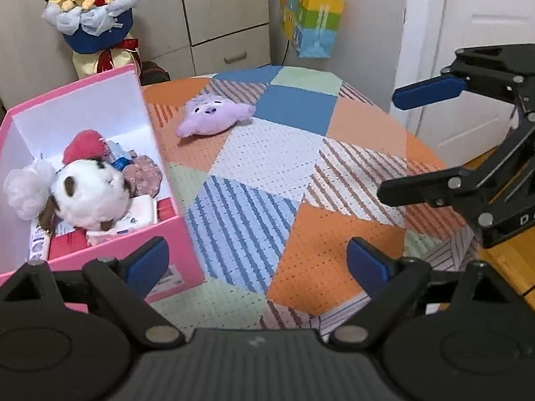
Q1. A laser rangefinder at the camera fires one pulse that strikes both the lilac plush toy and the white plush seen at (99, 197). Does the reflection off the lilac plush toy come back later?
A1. yes

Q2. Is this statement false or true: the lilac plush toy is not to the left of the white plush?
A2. true

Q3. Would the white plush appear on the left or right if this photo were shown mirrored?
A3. right

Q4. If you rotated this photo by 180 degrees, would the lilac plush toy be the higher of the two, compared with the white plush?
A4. no

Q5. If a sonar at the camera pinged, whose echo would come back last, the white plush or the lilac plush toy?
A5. the lilac plush toy

